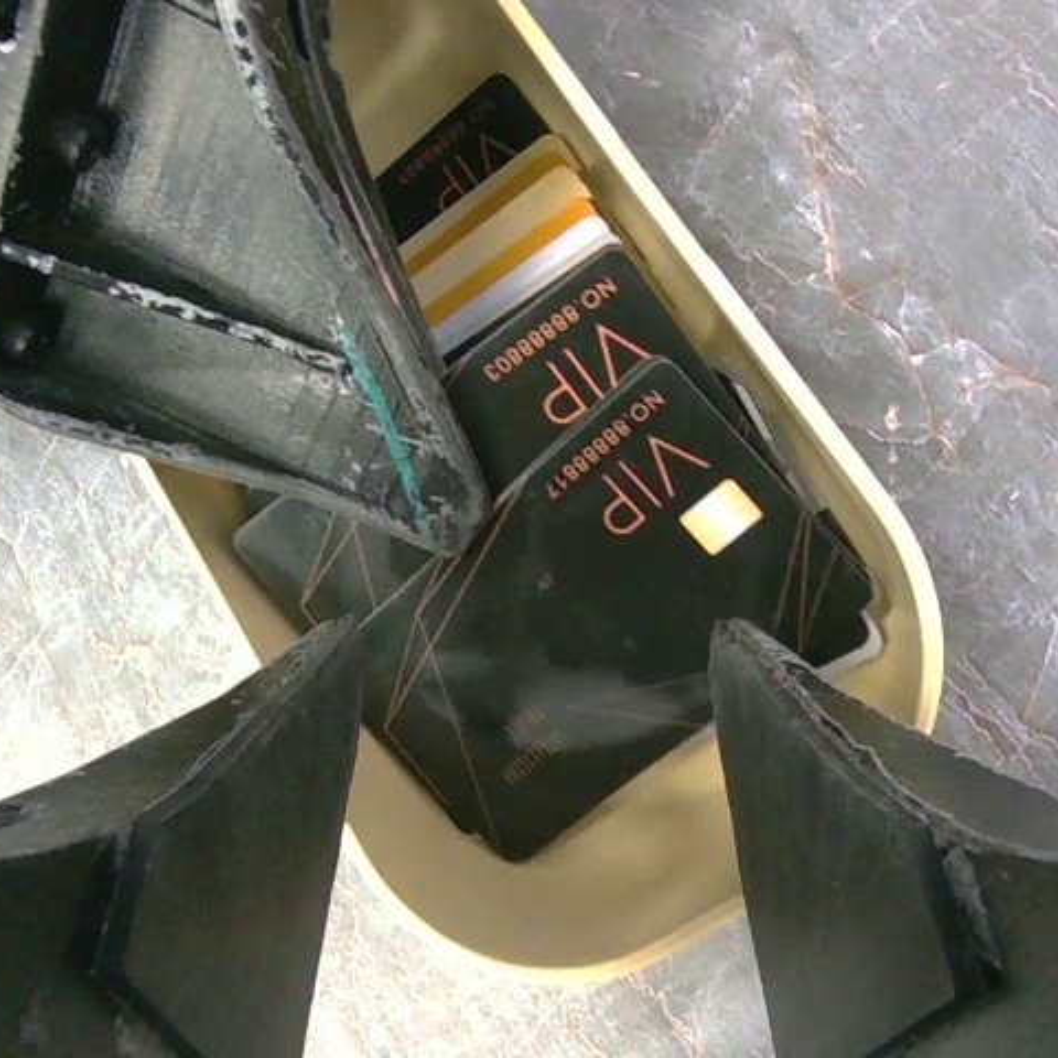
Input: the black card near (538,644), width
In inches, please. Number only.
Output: 2.0
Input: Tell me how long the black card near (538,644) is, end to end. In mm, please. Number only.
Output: 82
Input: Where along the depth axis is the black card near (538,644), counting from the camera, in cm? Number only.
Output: 16.5
